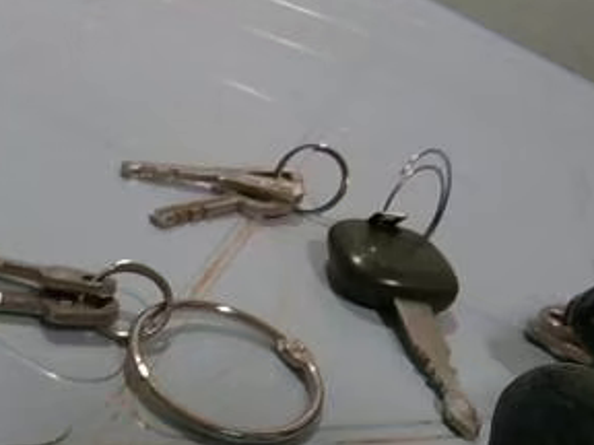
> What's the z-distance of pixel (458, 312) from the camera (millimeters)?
approx. 234 millimeters
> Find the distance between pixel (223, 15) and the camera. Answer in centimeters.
approx. 49.8 centimeters
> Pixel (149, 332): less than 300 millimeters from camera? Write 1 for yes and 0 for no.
1
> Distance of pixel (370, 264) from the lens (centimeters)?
approx. 22.4 centimeters
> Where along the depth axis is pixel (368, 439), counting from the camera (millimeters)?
approx. 170 millimeters
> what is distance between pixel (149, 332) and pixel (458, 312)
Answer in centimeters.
approx. 9.4 centimeters
